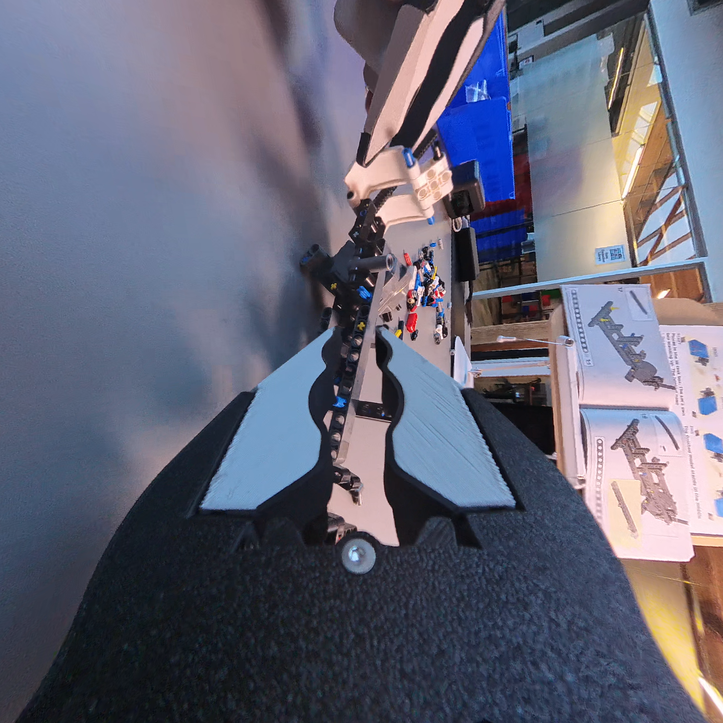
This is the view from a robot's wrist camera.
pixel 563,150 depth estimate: 4.12 m
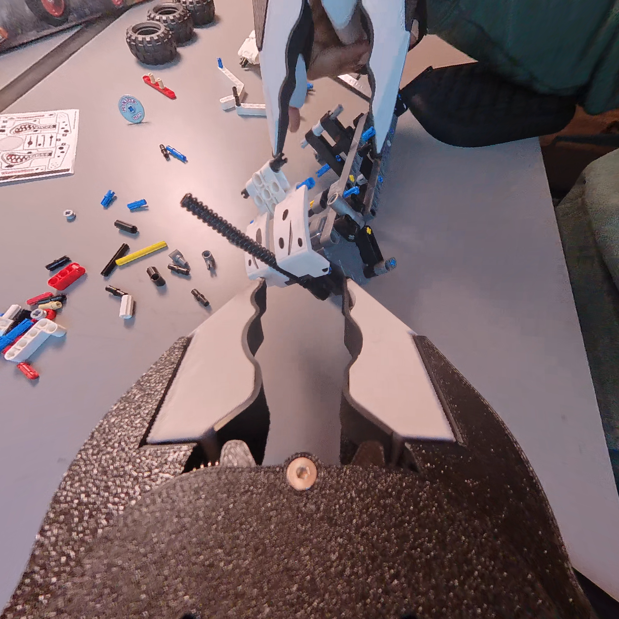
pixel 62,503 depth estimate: 0.05 m
